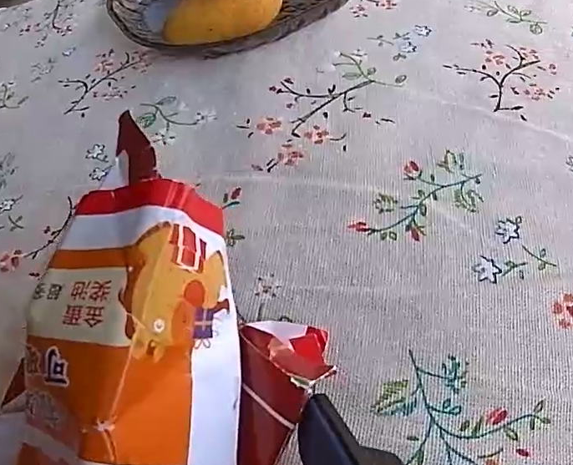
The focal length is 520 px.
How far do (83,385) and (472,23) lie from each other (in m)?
0.24

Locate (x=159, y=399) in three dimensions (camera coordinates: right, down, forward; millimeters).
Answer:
(-24, 33, 95)

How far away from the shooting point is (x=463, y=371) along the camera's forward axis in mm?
133

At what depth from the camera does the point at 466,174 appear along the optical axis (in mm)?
175

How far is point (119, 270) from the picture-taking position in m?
0.10

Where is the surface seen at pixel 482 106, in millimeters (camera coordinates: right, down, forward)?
(82, -51, 196)

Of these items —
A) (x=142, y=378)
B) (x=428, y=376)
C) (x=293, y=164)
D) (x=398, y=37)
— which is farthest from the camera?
(x=398, y=37)

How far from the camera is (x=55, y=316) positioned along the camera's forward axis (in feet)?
0.33

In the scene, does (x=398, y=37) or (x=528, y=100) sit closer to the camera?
(x=528, y=100)

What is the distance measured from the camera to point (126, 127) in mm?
116

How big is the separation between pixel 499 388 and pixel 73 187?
0.17 metres

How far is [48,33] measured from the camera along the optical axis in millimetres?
295

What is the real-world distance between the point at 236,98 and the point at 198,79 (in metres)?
0.03

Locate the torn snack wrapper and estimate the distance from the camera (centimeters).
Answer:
(134,409), 9.2 centimeters

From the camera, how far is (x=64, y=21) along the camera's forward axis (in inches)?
11.82

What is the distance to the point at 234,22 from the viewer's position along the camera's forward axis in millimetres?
230

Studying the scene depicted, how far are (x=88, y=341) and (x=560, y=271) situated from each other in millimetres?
138

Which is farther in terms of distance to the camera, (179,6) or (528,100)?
(179,6)
